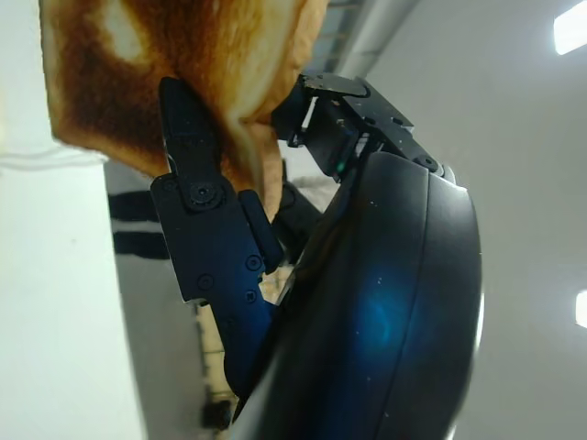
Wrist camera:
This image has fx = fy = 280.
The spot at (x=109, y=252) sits 49.0 cm from the camera.
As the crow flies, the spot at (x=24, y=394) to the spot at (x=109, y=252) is 23.5 cm.
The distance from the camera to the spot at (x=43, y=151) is 36.4 cm.
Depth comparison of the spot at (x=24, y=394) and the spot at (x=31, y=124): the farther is the spot at (x=31, y=124).
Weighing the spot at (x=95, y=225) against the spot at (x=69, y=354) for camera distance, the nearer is the spot at (x=69, y=354).
